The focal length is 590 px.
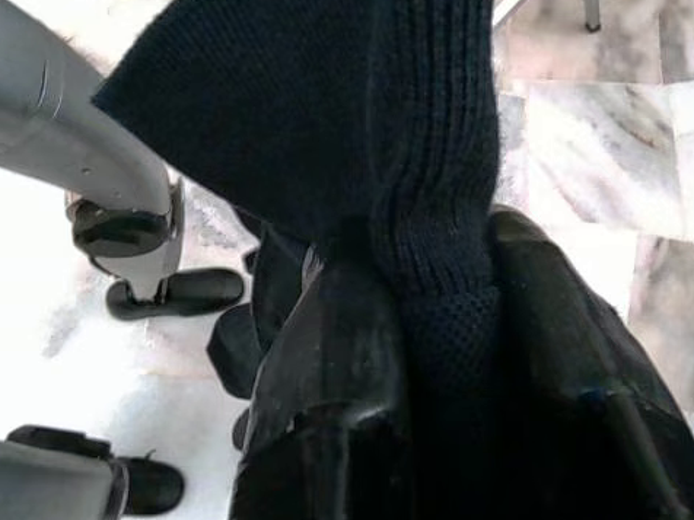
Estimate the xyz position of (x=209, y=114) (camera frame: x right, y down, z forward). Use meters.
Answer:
(-0.021, -0.023, 0.093)

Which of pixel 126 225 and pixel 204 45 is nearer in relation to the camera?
pixel 204 45

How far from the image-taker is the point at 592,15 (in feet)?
3.470

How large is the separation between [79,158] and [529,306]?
392 mm

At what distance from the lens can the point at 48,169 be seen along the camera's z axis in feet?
1.296

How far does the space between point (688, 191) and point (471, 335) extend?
1.118 m

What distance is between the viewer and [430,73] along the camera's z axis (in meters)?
0.060

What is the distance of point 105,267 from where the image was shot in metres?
0.570

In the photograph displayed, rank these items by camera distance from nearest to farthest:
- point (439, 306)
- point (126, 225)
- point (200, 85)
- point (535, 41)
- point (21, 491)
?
point (439, 306) < point (200, 85) < point (21, 491) < point (126, 225) < point (535, 41)

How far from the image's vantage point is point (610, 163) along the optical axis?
100.5cm

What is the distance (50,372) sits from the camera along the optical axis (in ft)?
2.638

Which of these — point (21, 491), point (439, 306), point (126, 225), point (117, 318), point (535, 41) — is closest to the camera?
point (439, 306)

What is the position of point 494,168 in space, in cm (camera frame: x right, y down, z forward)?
(1.7, -1.1, 6.8)

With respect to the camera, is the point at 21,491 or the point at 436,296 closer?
the point at 436,296

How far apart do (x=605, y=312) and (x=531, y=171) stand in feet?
3.194

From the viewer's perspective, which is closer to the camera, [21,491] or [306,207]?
[306,207]

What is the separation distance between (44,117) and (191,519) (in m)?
0.578

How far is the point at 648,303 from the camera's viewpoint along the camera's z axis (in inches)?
36.59

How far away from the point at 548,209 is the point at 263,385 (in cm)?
96.9

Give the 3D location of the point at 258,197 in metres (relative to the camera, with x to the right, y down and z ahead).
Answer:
(-0.016, -0.011, 0.108)

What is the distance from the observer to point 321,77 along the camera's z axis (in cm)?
8.5

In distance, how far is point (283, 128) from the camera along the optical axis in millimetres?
94
